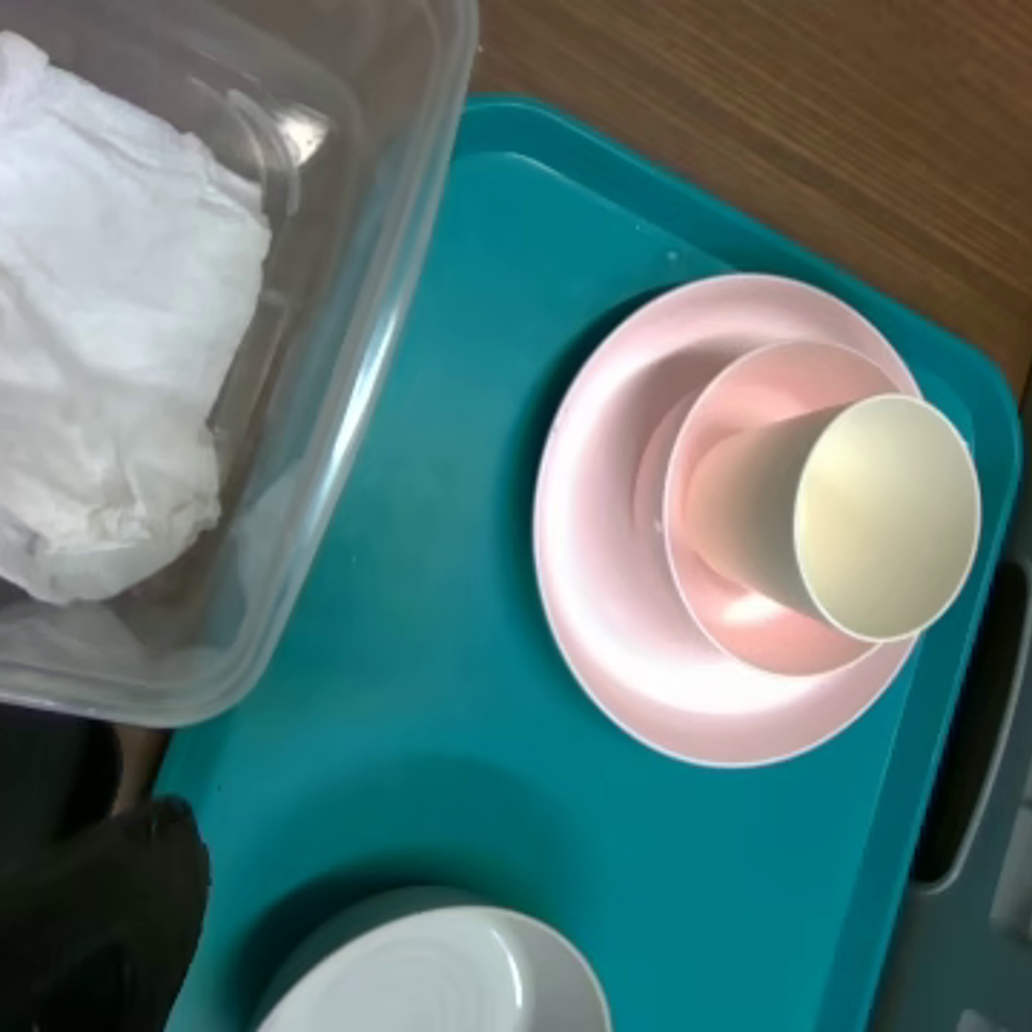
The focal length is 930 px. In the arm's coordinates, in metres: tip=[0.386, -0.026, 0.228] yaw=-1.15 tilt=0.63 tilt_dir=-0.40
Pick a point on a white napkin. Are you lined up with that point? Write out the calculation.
White napkin: at (7, 288)
Spot straight below the gripper: (309, 594)
Offset right in the image ≈ -0.077 m
Offset up in the image ≈ 0.084 m
Image right, in the arm's axes = (cos(yaw), sin(yaw)) = (cos(-1.15), sin(-1.15)) = (0.408, -0.913)
Image up, in the arm's axes = (-sin(yaw), cos(yaw)) = (0.913, 0.408)
Move = offset right × image right + offset up × image up = -0.077 × (0.408, -0.913) + 0.084 × (0.913, 0.408) = (0.045, 0.105) m
Target = tip + move = (0.386, -0.026) + (0.045, 0.105) = (0.431, 0.079) m
Length of the move = √(0.045² + 0.105²) = 0.114 m
Lined up (within 0.02 m)? 0.114 ≥ 0.02, so no
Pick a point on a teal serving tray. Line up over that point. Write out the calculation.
Teal serving tray: at (394, 775)
Spot straight below the gripper: (309, 594)
Offset right in the image ≈ 0.028 m
Offset up in the image ≈ -0.063 m
Image right, in the arm's axes = (cos(yaw), sin(yaw)) = (cos(-1.15), sin(-1.15)) = (0.408, -0.913)
Image up, in the arm's axes = (-sin(yaw), cos(yaw)) = (0.913, 0.408)
Move = offset right × image right + offset up × image up = 0.028 × (0.408, -0.913) + (-0.063) × (0.913, 0.408) = (-0.046, -0.051) m
Target = tip + move = (0.386, -0.026) + (-0.046, -0.051) = (0.340, -0.077) m
Length of the move = √((-0.046)² + (-0.051)²) = 0.069 m
Already lined up (within 0.02 m)? 0.069 ≥ 0.02, so no
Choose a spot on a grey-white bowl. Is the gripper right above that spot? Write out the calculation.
Grey-white bowl: at (451, 984)
Spot straight below the gripper: (309, 594)
Offset right in the image ≈ 0.046 m
Offset up in the image ≈ -0.139 m
Image right, in the arm's axes = (cos(yaw), sin(yaw)) = (cos(-1.15), sin(-1.15)) = (0.408, -0.913)
Image up, in the arm's axes = (-sin(yaw), cos(yaw)) = (0.913, 0.408)
Move = offset right × image right + offset up × image up = 0.046 × (0.408, -0.913) + (-0.139) × (0.913, 0.408) = (-0.108, -0.099) m
Target = tip + move = (0.386, -0.026) + (-0.108, -0.099) = (0.278, -0.125) m
Length of the move = √((-0.108)² + (-0.099)²) = 0.147 m
Lined up (within 0.02 m)? 0.147 ≥ 0.02, so no
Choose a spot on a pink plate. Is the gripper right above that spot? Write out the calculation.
Pink plate: at (591, 574)
Spot straight below the gripper: (309, 594)
Offset right in the image ≈ 0.094 m
Offset up in the image ≈ 0.005 m
Image right, in the arm's axes = (cos(yaw), sin(yaw)) = (cos(-1.15), sin(-1.15)) = (0.408, -0.913)
Image up, in the arm's axes = (-sin(yaw), cos(yaw)) = (0.913, 0.408)
Move = offset right × image right + offset up × image up = 0.094 × (0.408, -0.913) + 0.005 × (0.913, 0.408) = (0.043, -0.084) m
Target = tip + move = (0.386, -0.026) + (0.043, -0.084) = (0.429, -0.110) m
Length of the move = √(0.043² + (-0.084)²) = 0.094 m
Lined up (within 0.02 m)? 0.094 ≥ 0.02, so no
